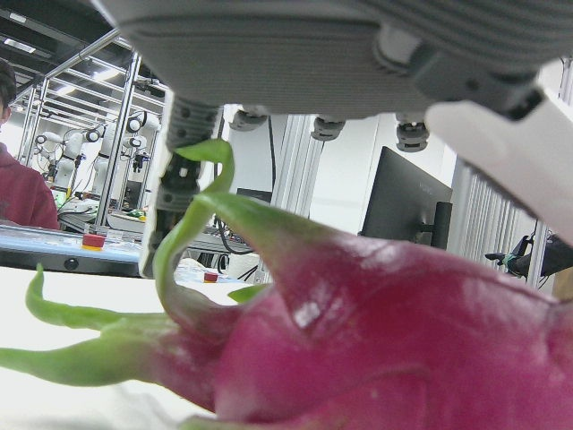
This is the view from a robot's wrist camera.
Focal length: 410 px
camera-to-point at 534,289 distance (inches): 4.0
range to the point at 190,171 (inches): 5.1
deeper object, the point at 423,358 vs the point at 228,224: point at 228,224
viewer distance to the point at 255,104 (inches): 4.0
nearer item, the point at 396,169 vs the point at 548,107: point at 548,107
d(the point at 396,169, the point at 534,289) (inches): 37.3
